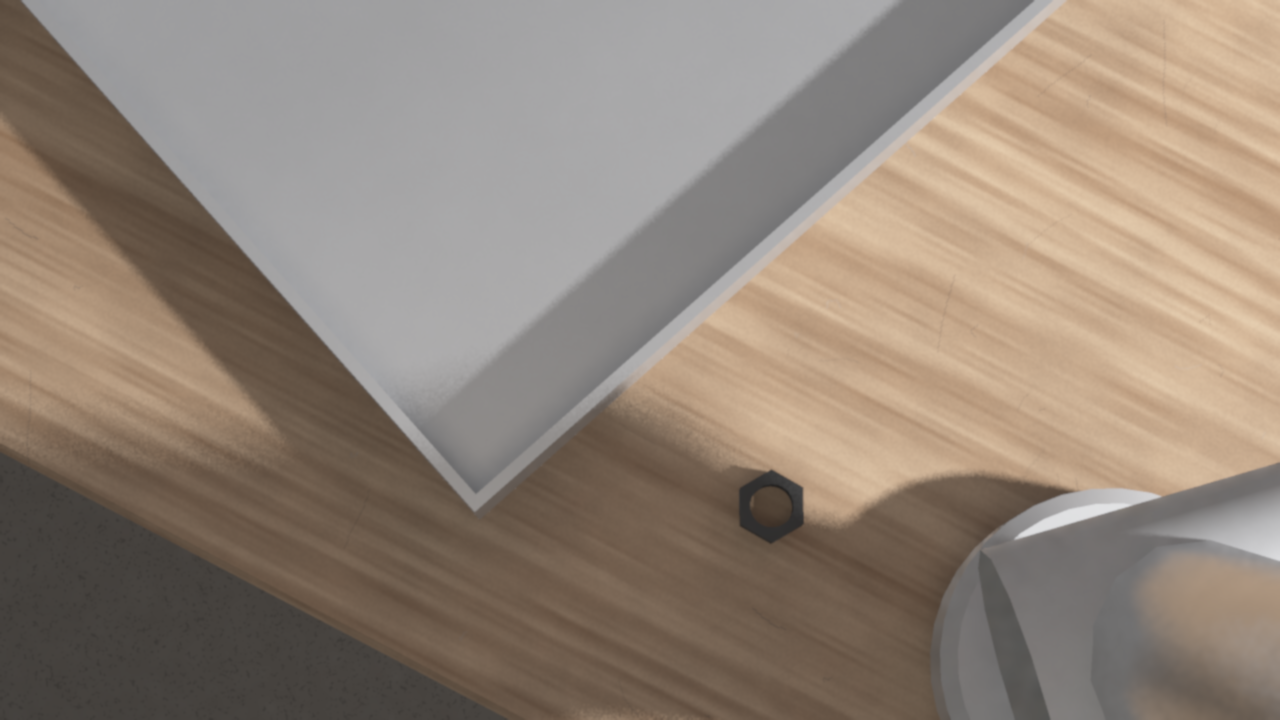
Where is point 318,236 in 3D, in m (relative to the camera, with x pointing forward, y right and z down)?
(0.869, -0.082, -0.032)

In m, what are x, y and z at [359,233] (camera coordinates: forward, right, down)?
(0.869, -0.072, -0.032)

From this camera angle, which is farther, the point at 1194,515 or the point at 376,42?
the point at 376,42

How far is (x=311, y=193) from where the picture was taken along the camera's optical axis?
0.870 metres

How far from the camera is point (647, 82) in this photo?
0.874 meters

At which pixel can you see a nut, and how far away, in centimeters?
(788, 489), 85.6 centimeters

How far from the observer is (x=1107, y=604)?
2.292 ft

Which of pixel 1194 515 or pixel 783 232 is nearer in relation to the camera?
pixel 1194 515

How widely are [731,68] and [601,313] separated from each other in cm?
7.2

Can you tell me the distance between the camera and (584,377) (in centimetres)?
86.5

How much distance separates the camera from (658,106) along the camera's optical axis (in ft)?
2.865

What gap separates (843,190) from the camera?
856mm

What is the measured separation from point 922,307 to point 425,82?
14.0 cm

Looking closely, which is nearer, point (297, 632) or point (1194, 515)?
point (1194, 515)

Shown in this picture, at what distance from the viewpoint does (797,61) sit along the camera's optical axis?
0.875 metres

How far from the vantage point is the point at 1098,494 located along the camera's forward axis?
833 millimetres

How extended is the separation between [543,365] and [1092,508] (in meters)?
0.144

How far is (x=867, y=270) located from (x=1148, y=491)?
0.091 m
